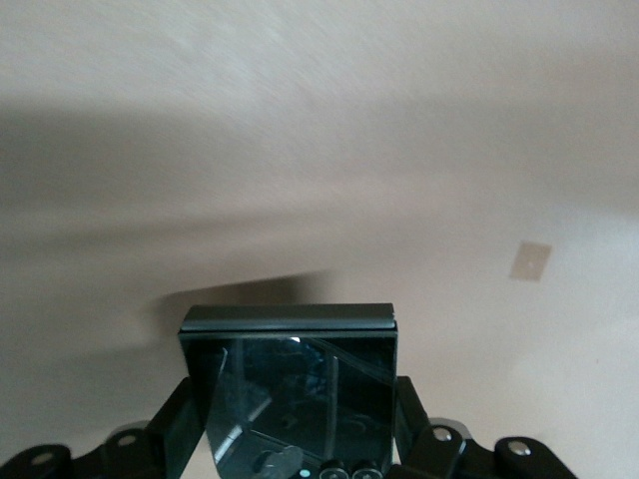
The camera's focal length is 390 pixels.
| depth of pixel (x=618, y=383) | 33.3 cm |
| pixel (x=157, y=133) distance to camera | 13.4 cm |
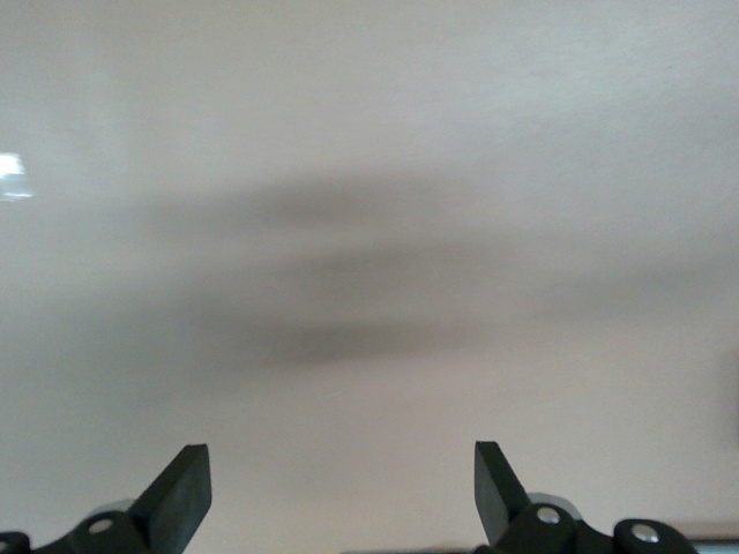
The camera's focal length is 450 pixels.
| depth of pixel (x=177, y=502) | 12.4 cm |
| pixel (x=30, y=479) distance to camera | 40.8 cm |
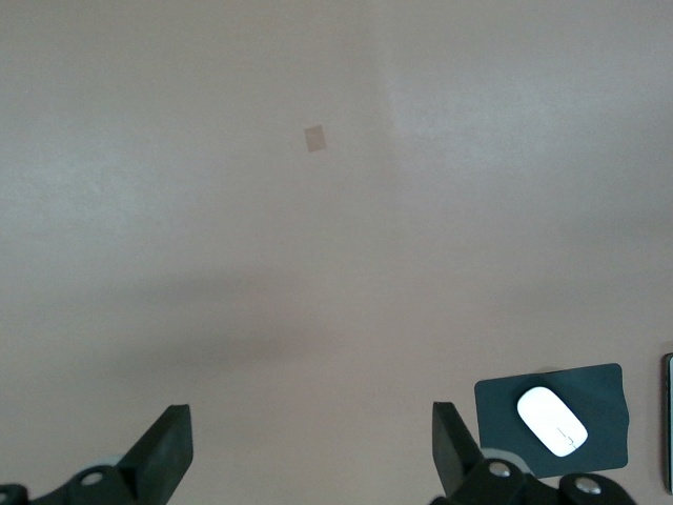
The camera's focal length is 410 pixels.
| depth of pixel (x=210, y=279) | 54.8 cm |
| pixel (x=470, y=48) distance to camera | 50.3 cm |
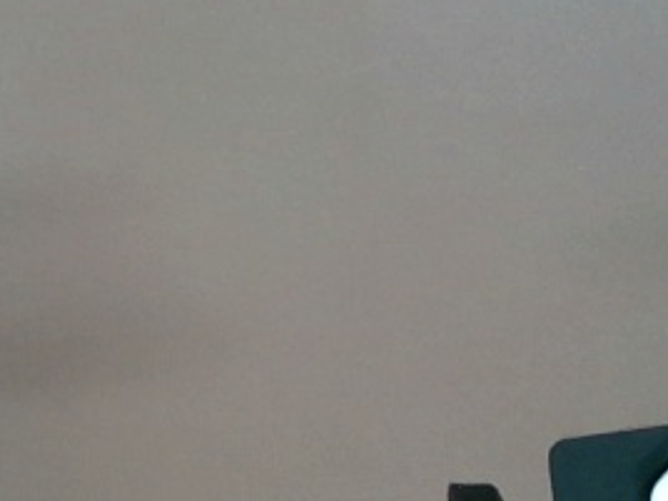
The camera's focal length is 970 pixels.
| depth of pixel (x=220, y=487) | 58.7 cm |
| pixel (x=250, y=265) distance to camera | 55.5 cm |
